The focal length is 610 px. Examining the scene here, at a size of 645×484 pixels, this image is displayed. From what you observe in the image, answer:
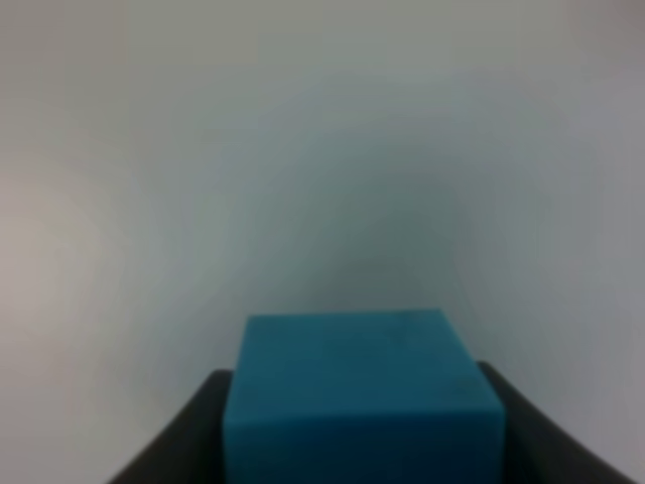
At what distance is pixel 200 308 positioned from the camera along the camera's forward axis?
236 mm

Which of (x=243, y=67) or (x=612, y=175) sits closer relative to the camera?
(x=243, y=67)

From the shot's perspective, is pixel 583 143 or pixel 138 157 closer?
pixel 138 157

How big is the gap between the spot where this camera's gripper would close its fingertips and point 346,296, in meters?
0.131

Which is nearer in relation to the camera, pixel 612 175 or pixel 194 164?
pixel 194 164

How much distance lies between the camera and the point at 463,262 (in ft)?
0.856

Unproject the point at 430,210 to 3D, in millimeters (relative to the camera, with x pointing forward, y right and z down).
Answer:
(257, 47, -15)

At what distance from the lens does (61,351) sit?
0.739 ft

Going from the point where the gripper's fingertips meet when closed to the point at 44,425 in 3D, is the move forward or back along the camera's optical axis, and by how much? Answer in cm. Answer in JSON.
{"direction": "back", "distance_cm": 2.5}

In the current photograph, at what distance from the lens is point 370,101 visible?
250 millimetres

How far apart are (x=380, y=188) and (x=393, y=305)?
49mm

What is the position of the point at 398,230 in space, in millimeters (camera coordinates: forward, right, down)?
(254, 33, -7)

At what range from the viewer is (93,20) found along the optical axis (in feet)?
0.741

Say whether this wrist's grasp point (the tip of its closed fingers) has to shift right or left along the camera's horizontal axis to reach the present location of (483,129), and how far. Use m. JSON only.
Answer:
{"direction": "right", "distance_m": 0.065}

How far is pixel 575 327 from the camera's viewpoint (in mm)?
274

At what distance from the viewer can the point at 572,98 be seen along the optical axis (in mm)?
271

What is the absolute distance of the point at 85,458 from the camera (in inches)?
3.93

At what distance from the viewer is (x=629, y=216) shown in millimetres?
279

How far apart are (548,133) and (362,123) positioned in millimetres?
85

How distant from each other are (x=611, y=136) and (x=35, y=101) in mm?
240

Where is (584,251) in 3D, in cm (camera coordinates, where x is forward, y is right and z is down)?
(27.4, 11.8, 0.2)

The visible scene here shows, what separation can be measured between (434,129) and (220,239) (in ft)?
0.332

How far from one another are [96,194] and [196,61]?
0.063 meters

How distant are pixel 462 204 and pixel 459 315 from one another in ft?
0.156

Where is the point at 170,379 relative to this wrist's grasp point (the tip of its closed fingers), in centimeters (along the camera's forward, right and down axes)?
(11.5, -6.2, 2.1)
